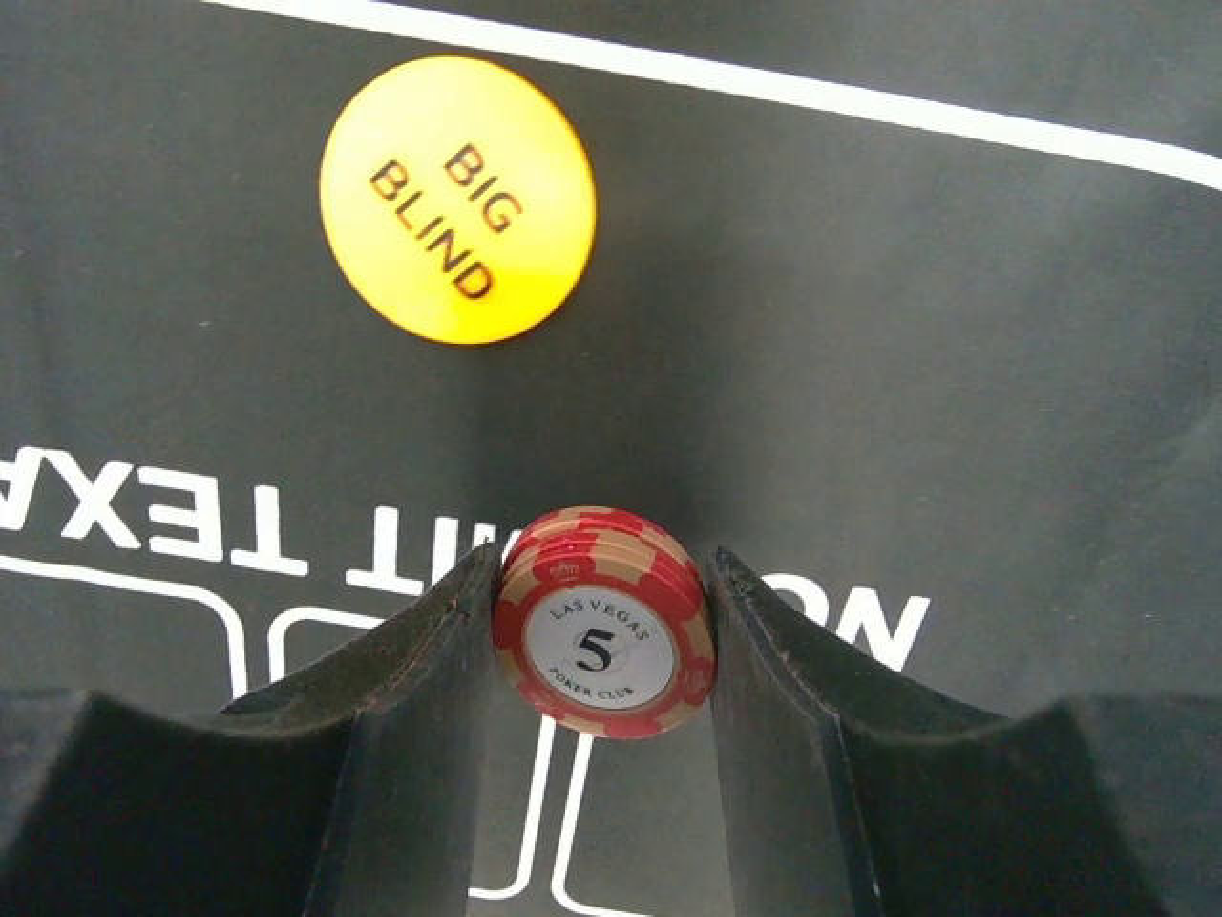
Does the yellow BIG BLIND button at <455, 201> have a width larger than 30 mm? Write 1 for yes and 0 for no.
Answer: 1
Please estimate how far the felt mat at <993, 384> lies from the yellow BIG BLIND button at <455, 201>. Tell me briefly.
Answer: 108 mm
